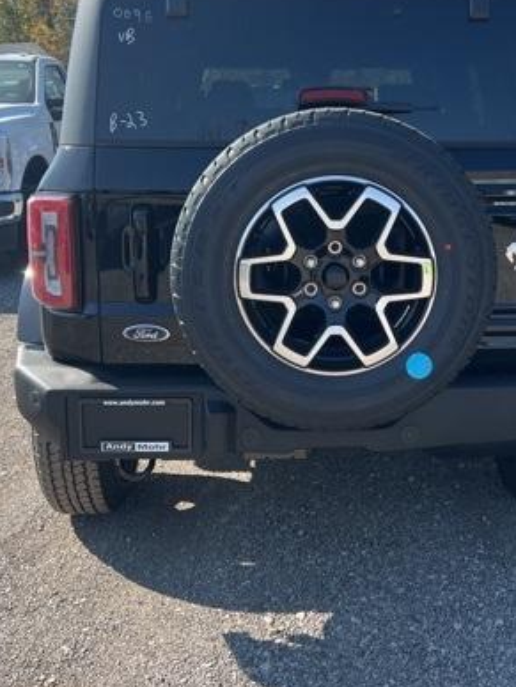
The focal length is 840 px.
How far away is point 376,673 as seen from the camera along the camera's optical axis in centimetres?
259

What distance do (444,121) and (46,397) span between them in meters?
1.55

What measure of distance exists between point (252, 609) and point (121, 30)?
77.5 inches

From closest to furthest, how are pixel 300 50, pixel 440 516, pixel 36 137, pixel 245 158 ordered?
pixel 245 158 < pixel 300 50 < pixel 440 516 < pixel 36 137

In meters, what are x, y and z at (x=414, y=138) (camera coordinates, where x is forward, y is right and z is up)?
(2.32, 0.44, 0.58)

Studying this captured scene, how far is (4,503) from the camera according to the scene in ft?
12.2

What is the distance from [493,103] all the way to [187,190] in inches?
41.4

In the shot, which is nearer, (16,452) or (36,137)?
(16,452)

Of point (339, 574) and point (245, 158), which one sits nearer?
point (245, 158)

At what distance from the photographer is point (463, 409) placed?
2.59 m

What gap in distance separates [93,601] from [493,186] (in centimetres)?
194

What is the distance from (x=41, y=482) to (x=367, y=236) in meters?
1.63

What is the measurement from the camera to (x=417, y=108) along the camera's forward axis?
269 cm

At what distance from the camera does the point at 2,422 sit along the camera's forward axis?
4.59m

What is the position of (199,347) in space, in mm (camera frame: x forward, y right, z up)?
(2408, -164, -11)

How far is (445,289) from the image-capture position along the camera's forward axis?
234 cm

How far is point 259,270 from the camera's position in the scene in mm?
2384

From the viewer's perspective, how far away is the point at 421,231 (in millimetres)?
2332

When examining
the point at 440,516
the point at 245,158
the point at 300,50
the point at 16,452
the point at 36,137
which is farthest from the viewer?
the point at 36,137

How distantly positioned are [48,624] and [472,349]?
165cm

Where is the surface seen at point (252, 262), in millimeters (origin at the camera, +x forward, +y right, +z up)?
(2355, -14, 226)

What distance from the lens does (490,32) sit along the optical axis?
2703mm

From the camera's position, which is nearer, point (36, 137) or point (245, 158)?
point (245, 158)
